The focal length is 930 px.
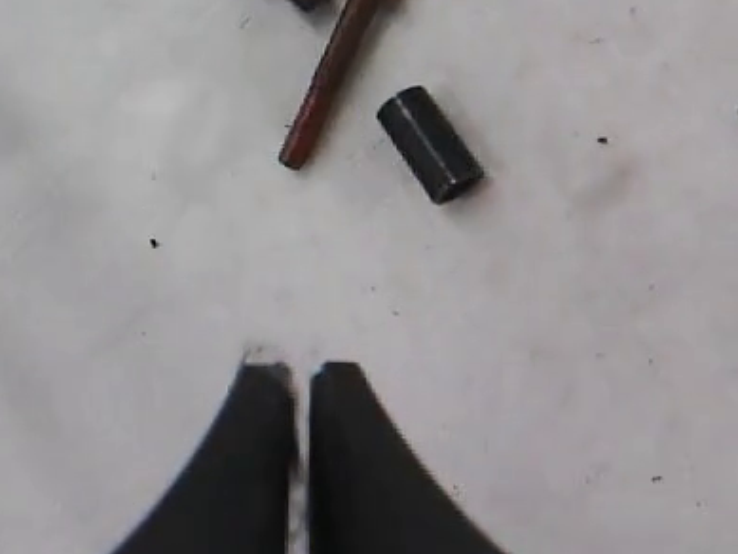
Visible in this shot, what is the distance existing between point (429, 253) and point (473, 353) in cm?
3.5

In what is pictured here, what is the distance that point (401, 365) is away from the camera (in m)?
0.31

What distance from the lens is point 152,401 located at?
13.60 inches

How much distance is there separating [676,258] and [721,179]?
0.087 feet

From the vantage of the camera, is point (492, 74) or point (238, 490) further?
point (492, 74)

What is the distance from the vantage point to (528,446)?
29.8cm

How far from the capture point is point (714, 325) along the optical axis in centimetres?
28.0

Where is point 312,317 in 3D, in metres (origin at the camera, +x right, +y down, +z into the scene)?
(-0.020, 0.014, 0.324)

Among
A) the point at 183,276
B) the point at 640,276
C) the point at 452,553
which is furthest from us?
the point at 183,276

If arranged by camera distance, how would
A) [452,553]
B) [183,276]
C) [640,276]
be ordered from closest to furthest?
[452,553] → [640,276] → [183,276]

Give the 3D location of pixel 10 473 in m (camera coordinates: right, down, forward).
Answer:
(-0.141, 0.077, 0.367)

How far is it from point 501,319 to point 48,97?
0.21 m

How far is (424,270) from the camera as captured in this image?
310mm

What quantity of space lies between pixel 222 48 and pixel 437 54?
0.278 ft

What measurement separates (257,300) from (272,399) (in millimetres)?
228

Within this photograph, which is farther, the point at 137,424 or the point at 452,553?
the point at 137,424

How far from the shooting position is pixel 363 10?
0.30m

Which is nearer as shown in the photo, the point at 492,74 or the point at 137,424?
the point at 492,74

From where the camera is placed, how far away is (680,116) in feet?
0.93

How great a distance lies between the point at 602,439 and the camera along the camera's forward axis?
0.951 ft

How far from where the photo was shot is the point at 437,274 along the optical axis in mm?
309

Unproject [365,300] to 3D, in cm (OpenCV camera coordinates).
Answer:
(-0.1, 0.8, 31.7)

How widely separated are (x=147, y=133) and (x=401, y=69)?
10.6cm
